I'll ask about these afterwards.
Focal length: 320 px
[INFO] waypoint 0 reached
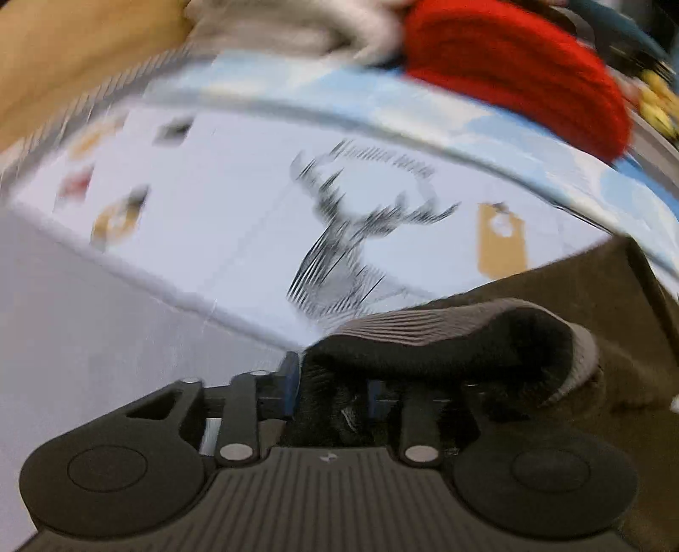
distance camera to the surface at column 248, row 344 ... 9.4 inches.
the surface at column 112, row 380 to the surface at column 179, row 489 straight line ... 8.8 inches.
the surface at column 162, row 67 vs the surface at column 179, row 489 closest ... The surface at column 179, row 489.
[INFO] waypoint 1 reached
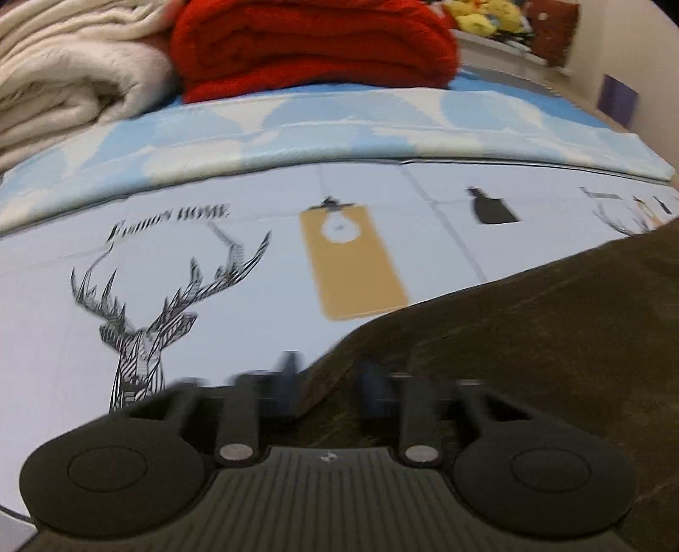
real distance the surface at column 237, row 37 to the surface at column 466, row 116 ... 16.2 inches.
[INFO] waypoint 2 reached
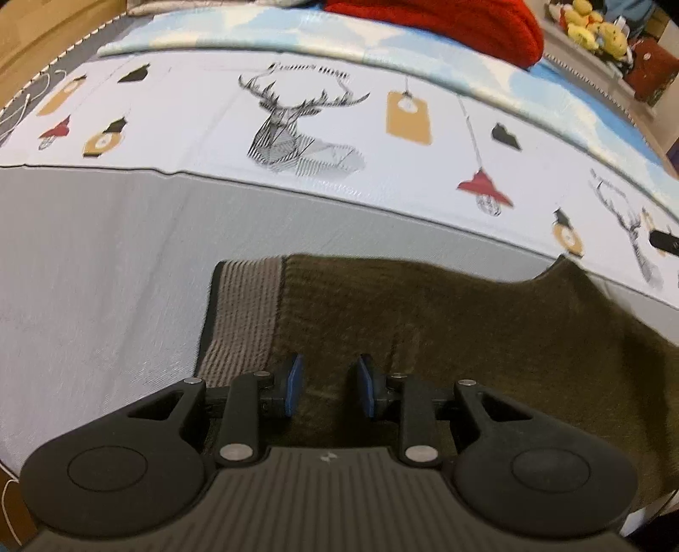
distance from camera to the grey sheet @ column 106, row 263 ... 9.0 inches.
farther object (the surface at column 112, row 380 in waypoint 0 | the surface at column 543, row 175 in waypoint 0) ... The surface at column 543, row 175 in waypoint 0.
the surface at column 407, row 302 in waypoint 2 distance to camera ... 8.1 inches.
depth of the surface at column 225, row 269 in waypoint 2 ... 7.3 inches.
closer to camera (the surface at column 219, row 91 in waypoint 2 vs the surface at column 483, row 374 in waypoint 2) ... The surface at column 483, row 374 in waypoint 2.
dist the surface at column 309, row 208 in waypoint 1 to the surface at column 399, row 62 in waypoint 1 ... 17.4 inches.
